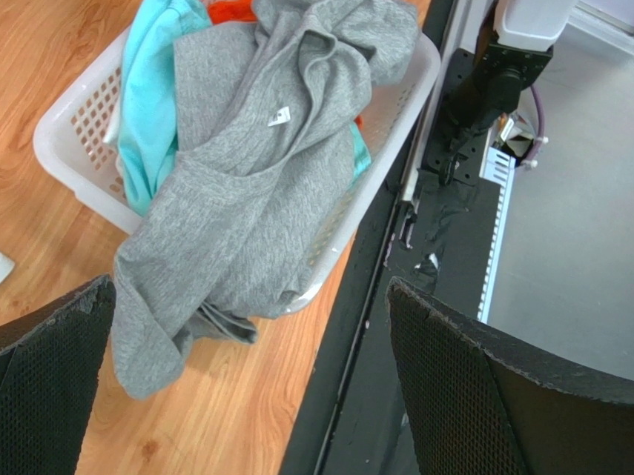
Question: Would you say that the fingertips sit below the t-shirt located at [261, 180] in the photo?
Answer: Yes.

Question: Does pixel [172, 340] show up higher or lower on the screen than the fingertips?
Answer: In the picture, pixel [172, 340] appears lower than the fingertips.

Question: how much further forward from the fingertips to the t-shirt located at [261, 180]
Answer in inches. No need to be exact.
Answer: It's 7 in.

